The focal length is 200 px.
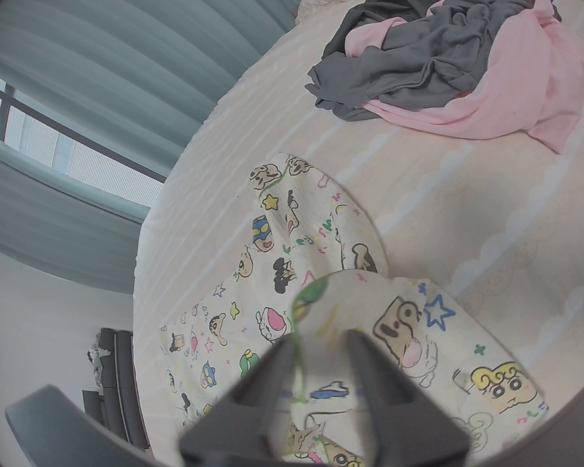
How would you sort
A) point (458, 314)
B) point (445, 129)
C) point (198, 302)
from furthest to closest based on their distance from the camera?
1. point (198, 302)
2. point (445, 129)
3. point (458, 314)

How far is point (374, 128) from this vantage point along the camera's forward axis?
0.647 feet

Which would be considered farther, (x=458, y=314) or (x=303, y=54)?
(x=303, y=54)

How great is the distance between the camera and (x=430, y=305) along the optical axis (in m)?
0.114

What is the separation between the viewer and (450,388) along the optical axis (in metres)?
0.087

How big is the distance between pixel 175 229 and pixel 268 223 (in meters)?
0.452

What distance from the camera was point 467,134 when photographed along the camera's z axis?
4.69 inches

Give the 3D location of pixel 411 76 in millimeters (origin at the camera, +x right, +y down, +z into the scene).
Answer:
(112, -155, 137)

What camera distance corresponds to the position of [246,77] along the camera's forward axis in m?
0.689

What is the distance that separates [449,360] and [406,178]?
15.4cm

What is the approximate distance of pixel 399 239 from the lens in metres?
0.148

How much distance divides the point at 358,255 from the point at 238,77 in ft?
4.424

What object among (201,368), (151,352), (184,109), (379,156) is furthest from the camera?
(184,109)

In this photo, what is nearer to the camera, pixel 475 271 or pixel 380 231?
pixel 475 271

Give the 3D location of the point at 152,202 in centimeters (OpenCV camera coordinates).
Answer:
(-117.0, -24.9, 146.4)

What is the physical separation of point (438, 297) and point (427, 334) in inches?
1.10

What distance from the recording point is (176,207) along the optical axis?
0.631 m

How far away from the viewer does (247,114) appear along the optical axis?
480mm

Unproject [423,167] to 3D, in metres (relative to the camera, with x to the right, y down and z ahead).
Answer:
(0.118, -0.061, 0.149)

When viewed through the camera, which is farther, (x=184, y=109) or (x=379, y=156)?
(x=184, y=109)

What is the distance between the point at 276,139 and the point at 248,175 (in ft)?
0.266

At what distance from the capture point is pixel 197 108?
3.462ft

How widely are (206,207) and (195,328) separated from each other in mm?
257
